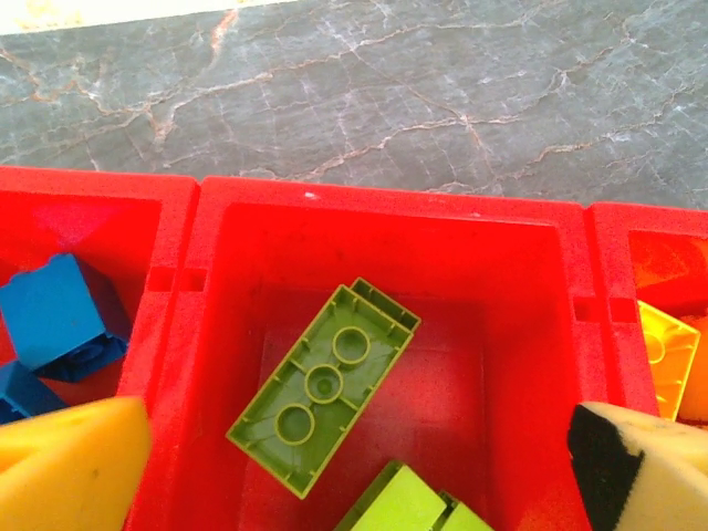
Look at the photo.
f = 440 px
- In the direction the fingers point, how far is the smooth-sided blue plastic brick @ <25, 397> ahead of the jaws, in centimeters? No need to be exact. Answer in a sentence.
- The axial distance from the jaws to the smooth-sided blue plastic brick @ <25, 397> is 4 centimeters.
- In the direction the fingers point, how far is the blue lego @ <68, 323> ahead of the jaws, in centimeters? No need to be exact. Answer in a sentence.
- The axial distance from the jaws to the blue lego @ <68, 323> is 7 centimeters.
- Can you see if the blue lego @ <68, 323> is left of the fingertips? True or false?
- true
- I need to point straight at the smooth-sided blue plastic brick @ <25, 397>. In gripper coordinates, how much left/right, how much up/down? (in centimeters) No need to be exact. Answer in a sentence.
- To center the smooth-sided blue plastic brick @ <25, 397> on the tool axis, the gripper moves 11 centimeters to the left and 3 centimeters down.
